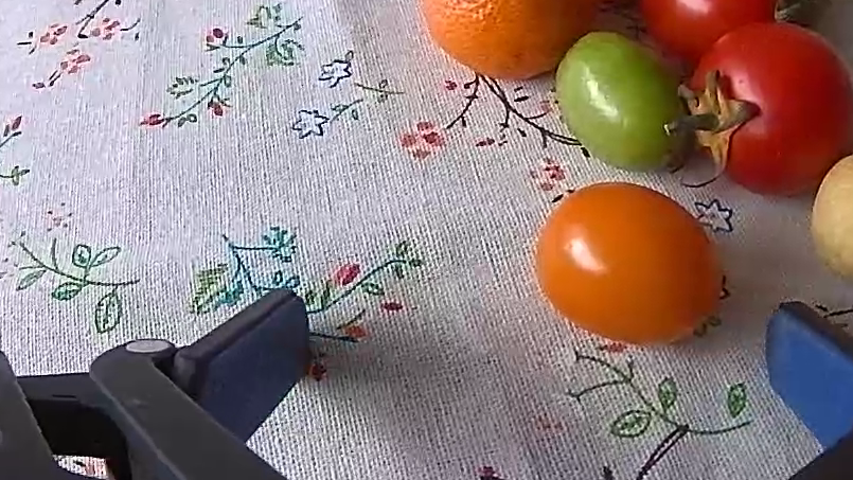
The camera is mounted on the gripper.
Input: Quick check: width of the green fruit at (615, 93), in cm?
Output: 3.3 cm
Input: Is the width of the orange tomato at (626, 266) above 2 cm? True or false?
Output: True
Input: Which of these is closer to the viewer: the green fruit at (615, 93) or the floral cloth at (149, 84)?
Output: The green fruit
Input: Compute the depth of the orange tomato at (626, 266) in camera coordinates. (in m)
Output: 0.137 m
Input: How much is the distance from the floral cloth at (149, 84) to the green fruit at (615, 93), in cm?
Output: 12.5 cm
